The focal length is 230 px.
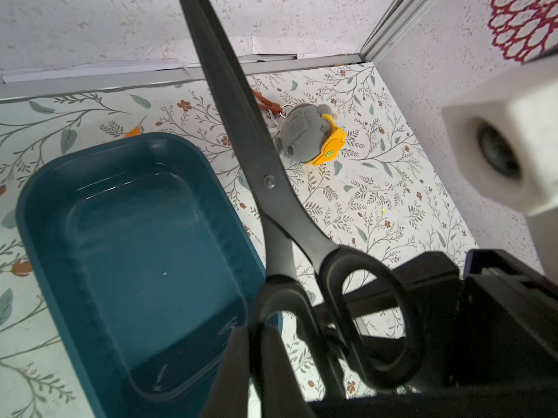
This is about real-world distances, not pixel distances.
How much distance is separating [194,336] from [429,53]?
0.685 m

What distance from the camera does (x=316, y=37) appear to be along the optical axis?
50.8 centimetres

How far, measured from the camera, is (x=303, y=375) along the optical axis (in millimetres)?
85

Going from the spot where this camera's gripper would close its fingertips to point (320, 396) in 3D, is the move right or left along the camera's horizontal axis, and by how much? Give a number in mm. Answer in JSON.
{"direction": "right", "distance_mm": 18}

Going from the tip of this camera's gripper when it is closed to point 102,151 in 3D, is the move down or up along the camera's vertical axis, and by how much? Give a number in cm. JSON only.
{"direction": "up", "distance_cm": 10.4}

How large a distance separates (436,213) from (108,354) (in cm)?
58.8

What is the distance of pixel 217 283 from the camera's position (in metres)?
0.280

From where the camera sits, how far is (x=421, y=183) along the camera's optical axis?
20.65 inches

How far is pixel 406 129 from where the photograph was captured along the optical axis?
0.565m

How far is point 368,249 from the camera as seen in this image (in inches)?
15.89

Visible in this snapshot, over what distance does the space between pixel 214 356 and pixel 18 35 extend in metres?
0.399

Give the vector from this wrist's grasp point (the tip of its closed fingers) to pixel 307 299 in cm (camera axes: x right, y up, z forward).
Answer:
(1.8, 1.5, 0.1)

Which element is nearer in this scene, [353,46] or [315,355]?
[315,355]

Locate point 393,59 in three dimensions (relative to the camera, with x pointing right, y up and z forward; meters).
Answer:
(0.279, 0.344, 0.594)

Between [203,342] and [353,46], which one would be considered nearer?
[203,342]

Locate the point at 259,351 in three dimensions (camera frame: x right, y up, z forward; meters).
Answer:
(-0.007, -0.046, 0.080)

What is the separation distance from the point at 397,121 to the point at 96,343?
2.110ft

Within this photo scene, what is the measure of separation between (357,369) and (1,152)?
363 mm

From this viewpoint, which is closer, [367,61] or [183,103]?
[183,103]

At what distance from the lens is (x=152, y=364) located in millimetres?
231

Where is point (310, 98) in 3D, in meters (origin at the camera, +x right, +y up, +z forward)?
(0.059, 0.203, 0.462)

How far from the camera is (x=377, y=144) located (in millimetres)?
502

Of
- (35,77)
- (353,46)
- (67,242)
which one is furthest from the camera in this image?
(353,46)

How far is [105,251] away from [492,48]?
2.366 ft

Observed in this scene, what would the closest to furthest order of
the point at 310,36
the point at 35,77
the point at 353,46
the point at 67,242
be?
the point at 67,242 → the point at 35,77 → the point at 310,36 → the point at 353,46

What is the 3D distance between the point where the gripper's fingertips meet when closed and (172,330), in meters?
0.199

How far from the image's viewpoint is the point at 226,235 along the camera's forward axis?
0.935ft
